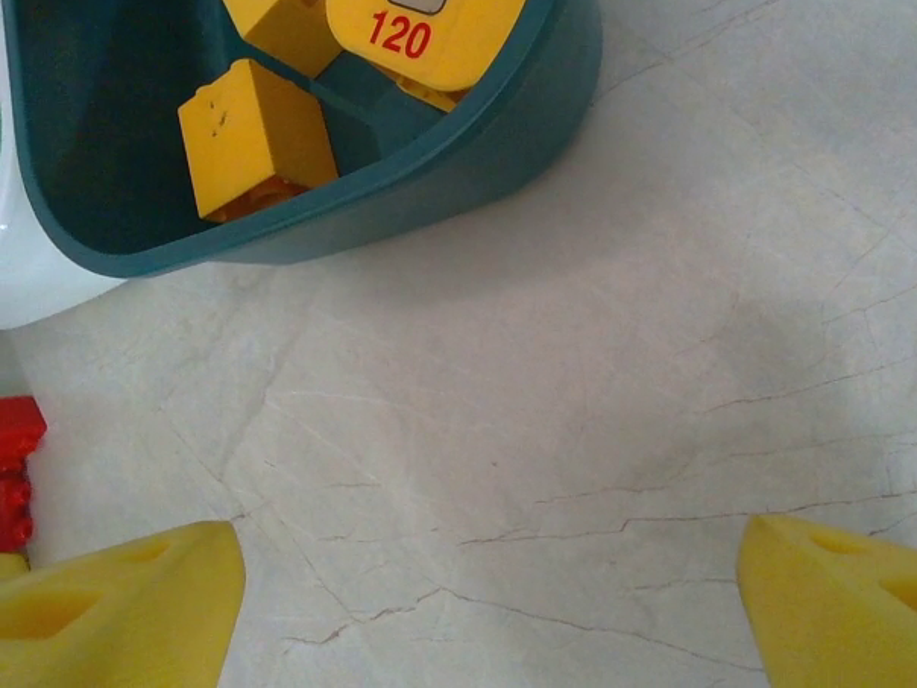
If the image were rotated by four quarter turns, would the white container at (41, 284) sit on the left or right? -> left
A person stands in front of the camera, facing it. Which of their hands, right or left, is farther from the yellow brick at (254, 132)? -> left
